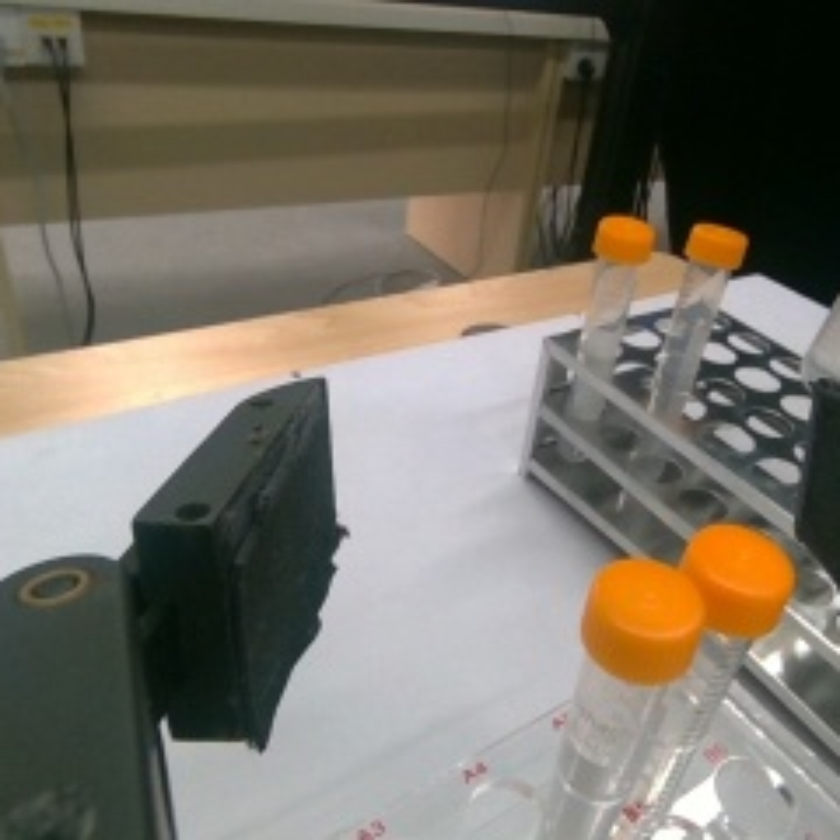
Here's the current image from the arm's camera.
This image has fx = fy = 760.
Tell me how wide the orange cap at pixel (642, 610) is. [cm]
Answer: 1.9 cm
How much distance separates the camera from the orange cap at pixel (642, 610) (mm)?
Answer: 131 mm
